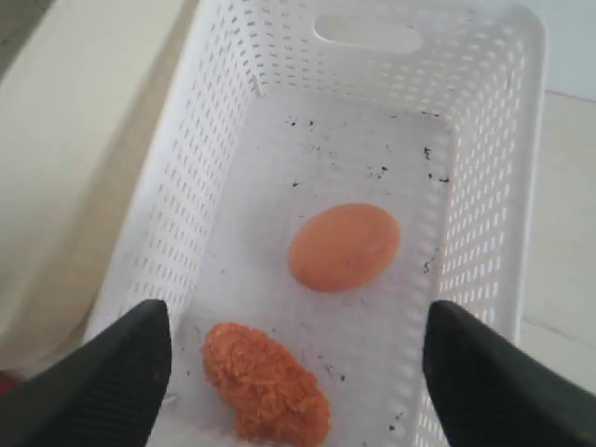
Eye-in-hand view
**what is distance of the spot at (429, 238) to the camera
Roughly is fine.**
about 10 in

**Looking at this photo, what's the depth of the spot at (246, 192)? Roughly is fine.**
about 10 in

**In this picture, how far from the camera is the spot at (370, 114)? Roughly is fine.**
about 11 in

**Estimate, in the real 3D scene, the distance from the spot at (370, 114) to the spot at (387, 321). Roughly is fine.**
about 5 in

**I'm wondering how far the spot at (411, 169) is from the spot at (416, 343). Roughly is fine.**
about 4 in

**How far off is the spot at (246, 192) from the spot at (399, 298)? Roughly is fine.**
about 4 in

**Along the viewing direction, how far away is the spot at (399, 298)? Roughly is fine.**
about 10 in

